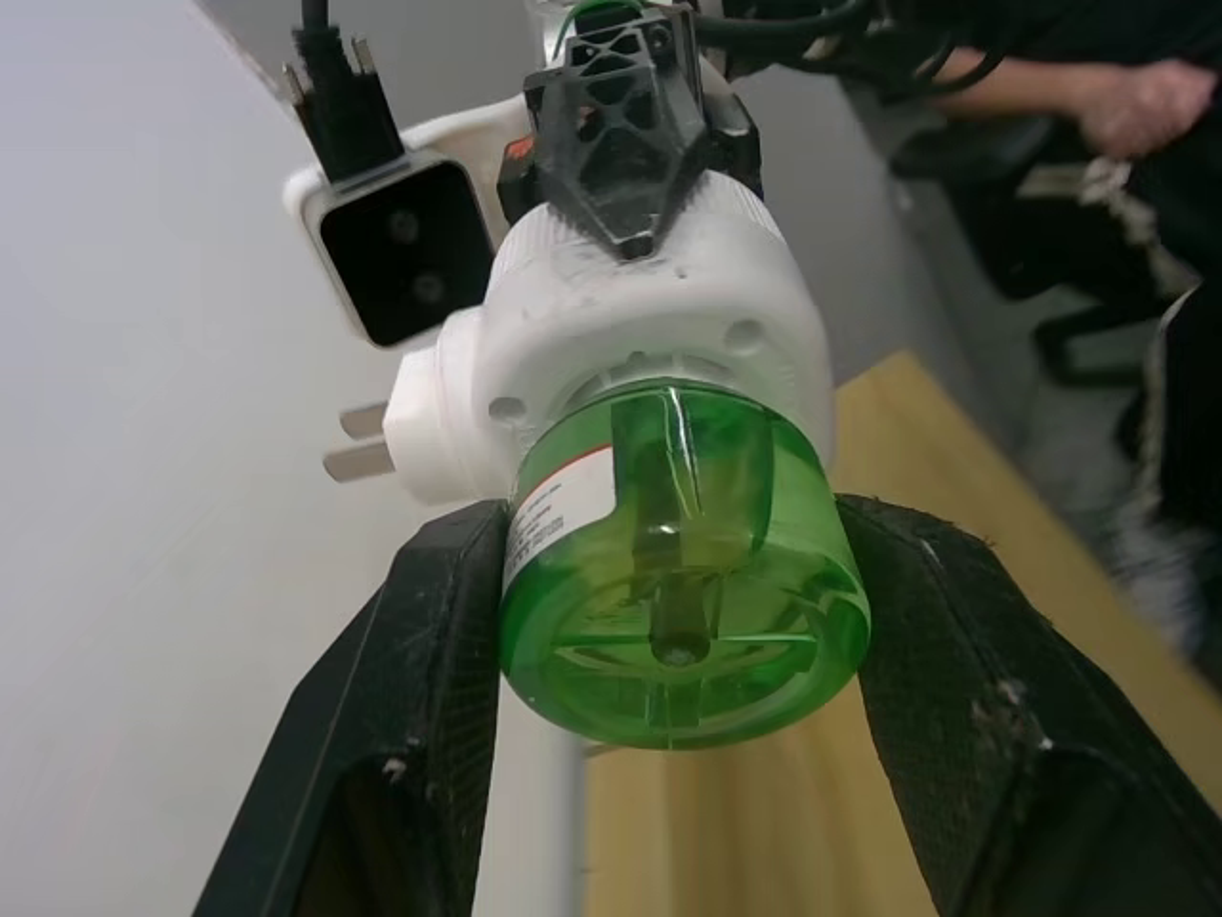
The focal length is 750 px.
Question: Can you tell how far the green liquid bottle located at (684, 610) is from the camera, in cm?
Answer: about 7.9 cm

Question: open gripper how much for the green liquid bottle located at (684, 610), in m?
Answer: about 0.037 m

